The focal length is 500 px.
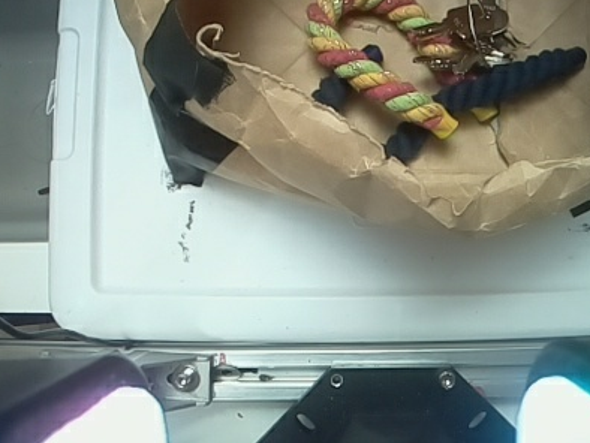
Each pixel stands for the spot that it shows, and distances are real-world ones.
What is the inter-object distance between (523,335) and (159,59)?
23.4 centimetres

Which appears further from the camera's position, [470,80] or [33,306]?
[33,306]

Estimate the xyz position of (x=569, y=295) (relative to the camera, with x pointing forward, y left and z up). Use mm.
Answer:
(267, -154, -42)

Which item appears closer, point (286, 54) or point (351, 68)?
point (351, 68)

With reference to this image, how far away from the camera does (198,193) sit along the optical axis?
0.952 ft

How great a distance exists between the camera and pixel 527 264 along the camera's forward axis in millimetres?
271

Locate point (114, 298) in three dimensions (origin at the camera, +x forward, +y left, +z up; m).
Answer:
(0.289, 0.104, -0.045)

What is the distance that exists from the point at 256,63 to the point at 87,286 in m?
0.16

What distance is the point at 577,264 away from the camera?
0.880ft

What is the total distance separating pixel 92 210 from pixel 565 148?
0.28 metres

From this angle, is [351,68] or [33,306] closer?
[351,68]

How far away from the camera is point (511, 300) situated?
270 mm

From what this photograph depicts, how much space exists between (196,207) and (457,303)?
6.22 inches

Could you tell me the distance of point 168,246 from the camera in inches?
11.39

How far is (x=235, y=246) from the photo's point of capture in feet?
0.94

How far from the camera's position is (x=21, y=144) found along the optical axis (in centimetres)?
36.8

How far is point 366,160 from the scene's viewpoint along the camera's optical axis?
176 mm

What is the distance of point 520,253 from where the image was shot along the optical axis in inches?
10.69

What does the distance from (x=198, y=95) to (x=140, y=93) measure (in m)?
0.13

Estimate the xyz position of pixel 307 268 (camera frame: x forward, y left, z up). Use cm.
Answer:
(28.1, -0.7, -2.7)

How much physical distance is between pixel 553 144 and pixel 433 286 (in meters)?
0.11
